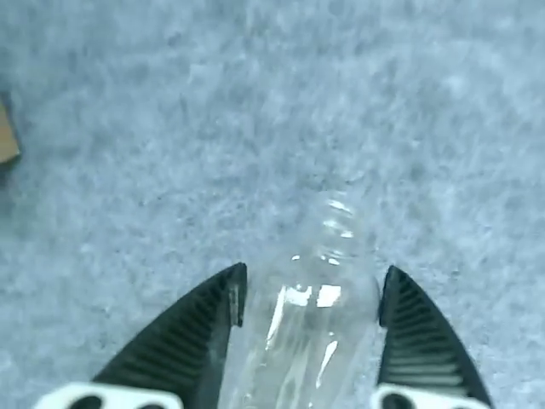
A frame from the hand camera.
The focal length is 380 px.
point (x=493, y=89) depth estimate - 0.112 m
point (x=417, y=30) depth estimate - 0.107 m
point (x=496, y=175) depth estimate - 0.122 m
point (x=259, y=184) depth estimate - 0.126 m
point (x=512, y=222) depth estimate - 0.129 m
point (x=315, y=111) depth estimate - 0.116 m
